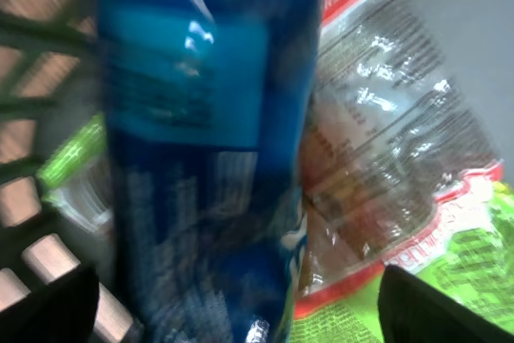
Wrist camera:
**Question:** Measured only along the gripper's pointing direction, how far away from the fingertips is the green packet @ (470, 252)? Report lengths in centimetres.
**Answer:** Around 1.0 centimetres.

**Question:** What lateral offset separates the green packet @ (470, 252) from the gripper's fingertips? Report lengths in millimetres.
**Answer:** Right: 81 millimetres.

